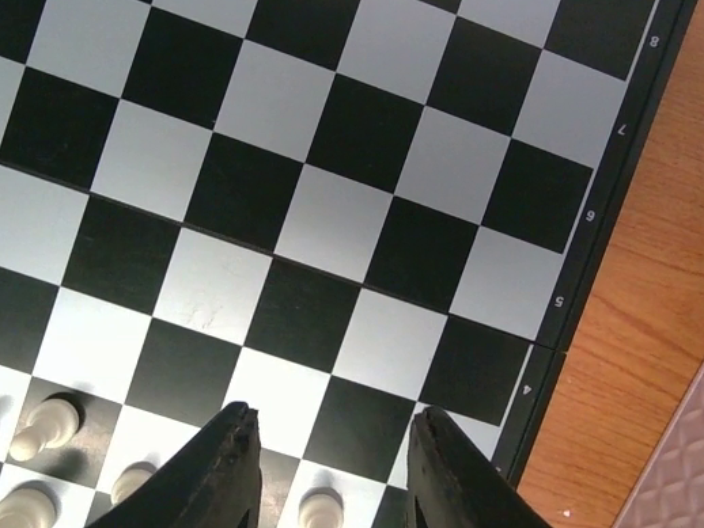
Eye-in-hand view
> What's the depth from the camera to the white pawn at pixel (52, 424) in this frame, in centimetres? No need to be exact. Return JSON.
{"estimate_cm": 17}
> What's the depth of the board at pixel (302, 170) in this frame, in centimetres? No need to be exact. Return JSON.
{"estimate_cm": 18}
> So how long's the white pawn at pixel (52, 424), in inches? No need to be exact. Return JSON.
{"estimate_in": 1}
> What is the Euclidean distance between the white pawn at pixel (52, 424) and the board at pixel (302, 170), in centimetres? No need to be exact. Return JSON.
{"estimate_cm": 11}
